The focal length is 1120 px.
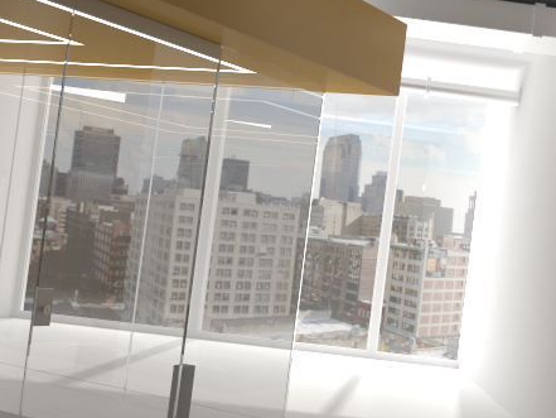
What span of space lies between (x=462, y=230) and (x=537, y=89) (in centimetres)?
423

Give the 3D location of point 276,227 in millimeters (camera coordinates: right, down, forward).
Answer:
(-7, 167, 9929)

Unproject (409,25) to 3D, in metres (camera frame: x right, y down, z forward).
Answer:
(1.34, -1.87, 11.36)

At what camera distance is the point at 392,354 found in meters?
17.8

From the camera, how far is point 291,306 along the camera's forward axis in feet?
33.8

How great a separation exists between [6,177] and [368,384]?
8.42 m

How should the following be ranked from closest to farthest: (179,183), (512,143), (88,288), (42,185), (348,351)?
(42,185)
(88,288)
(179,183)
(512,143)
(348,351)

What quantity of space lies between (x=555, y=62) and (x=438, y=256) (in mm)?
5338

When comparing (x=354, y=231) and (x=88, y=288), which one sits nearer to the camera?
(x=88, y=288)

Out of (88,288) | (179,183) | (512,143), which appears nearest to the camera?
(88,288)

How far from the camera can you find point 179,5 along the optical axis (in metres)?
7.62

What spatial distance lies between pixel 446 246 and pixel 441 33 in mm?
6815

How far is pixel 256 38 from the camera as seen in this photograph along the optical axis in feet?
27.7

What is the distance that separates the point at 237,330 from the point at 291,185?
4.69ft

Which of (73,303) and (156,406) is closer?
(73,303)

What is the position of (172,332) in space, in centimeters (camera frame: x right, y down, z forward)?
(-81, 96, 877)

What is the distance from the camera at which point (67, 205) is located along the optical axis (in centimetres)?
762

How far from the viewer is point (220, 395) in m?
9.42

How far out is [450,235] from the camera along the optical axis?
17.8 meters

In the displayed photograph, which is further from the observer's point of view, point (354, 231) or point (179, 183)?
point (354, 231)

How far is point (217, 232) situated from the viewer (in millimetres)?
9149

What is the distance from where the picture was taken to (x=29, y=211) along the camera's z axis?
289 inches

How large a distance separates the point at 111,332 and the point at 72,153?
54.3 inches
